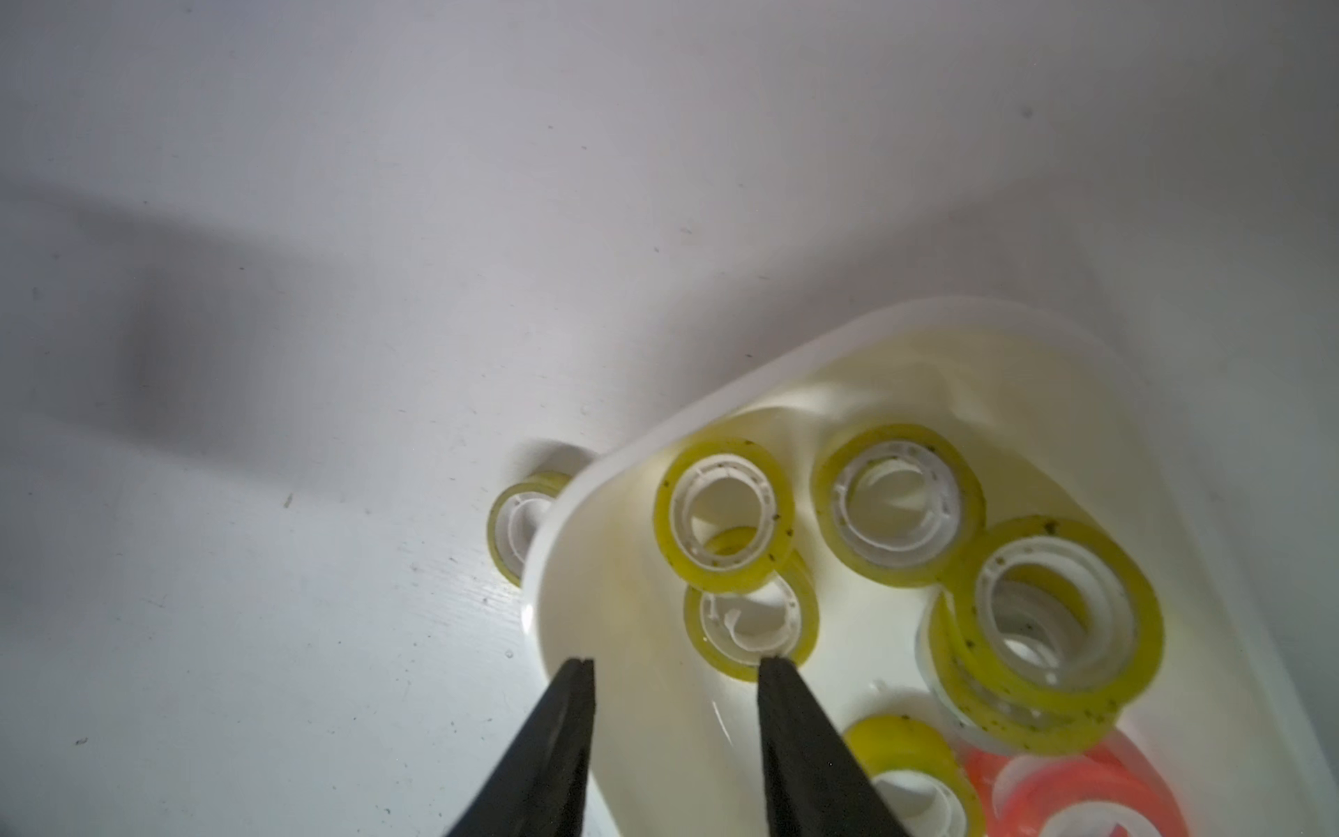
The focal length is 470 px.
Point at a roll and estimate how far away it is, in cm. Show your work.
Location: (523, 503)
Endpoints: (496, 566), (540, 472)
Size in pixels = sqrt((540 - 496)**2 + (566 - 472)**2) = 104 px
True size ~ 3.9 cm
Distance = focal length * true size / size in pixels = 470 * 3.9 / 104 = 17.6 cm
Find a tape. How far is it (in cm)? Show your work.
Location: (904, 559)
Endpoints: (840, 559), (953, 447)
Size in pixels = sqrt((953 - 840)**2 + (559 - 447)**2) = 159 px
True size ~ 4.5 cm
Distance = focal length * true size / size in pixels = 470 * 4.5 / 159 = 13.3 cm
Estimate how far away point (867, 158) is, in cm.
16.5
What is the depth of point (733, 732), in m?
0.192
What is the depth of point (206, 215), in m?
0.214
